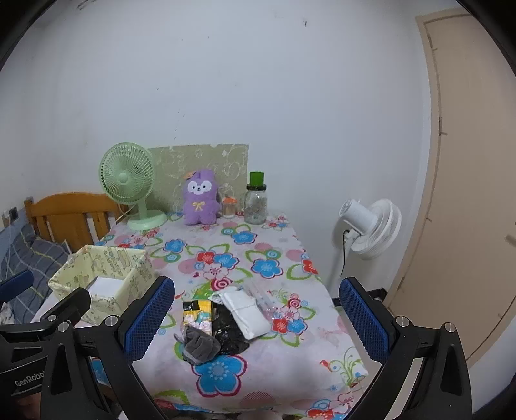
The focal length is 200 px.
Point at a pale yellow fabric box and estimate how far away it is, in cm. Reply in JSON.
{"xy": [121, 264], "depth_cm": 36.2}
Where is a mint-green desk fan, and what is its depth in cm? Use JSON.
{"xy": [126, 169], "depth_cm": 52.1}
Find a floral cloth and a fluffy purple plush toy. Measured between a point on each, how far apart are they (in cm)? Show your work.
Floral cloth: pixel (307, 356), depth ≈ 26.2 cm
Fluffy purple plush toy: pixel (201, 206), depth ≈ 69.3 cm
Offset in the image plane ≈ 39.0 cm
Depth offset = 69.3 - 26.2 = 43.1 cm
Distance = √(offset in the image plane² + depth offset²) = √(39.0² + 43.1²) = 58.1 cm
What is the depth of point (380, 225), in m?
0.695
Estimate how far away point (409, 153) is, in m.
0.818
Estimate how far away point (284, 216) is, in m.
0.812
